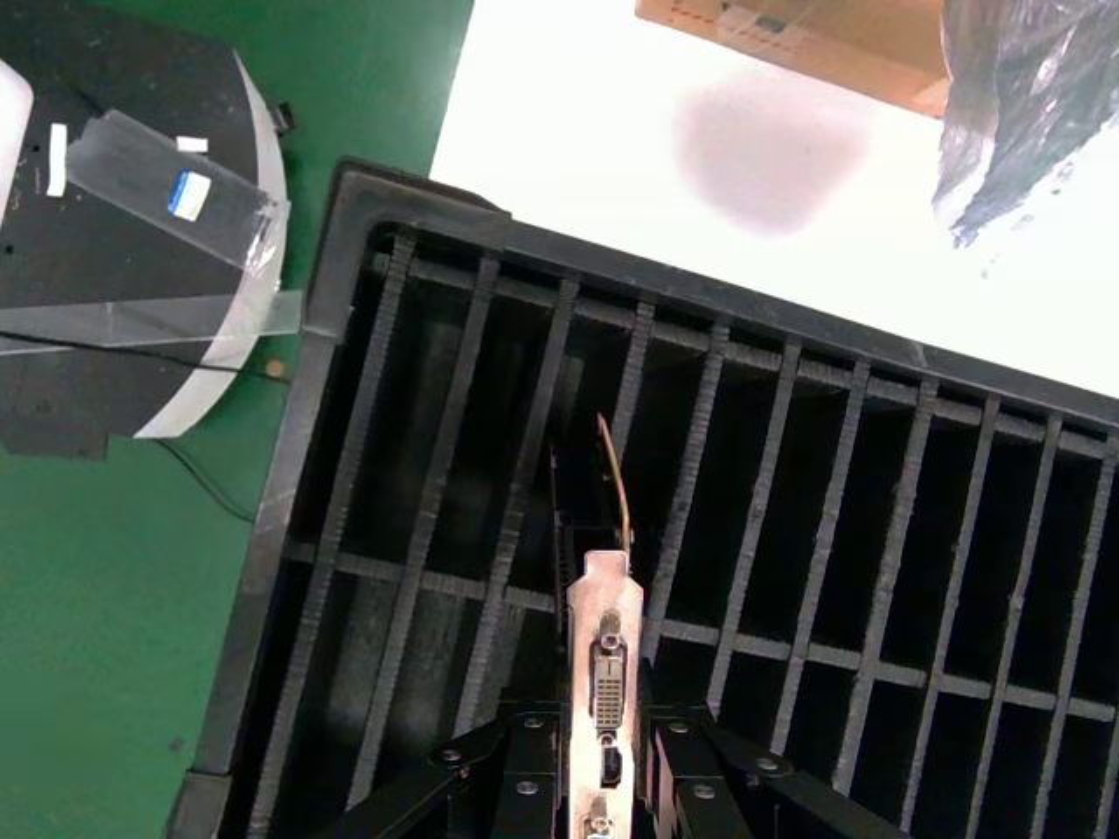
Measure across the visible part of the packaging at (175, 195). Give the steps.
Actual span: about 9.8 cm
Endpoints: (160, 226), (196, 154)
Apparent span = sqrt((196 - 160)^2 + (226 - 154)^2) = 80 px
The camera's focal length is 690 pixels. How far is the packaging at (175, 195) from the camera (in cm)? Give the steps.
Distance = focal length * actual span / apparent span = 690 * 9.8 / 80 = 84.5 cm
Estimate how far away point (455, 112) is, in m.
0.441
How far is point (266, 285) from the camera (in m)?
0.881
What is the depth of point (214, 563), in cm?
107.4
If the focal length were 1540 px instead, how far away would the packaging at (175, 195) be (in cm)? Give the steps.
Distance = focal length * actual span / apparent span = 1540 * 9.8 / 80 = 188.7 cm
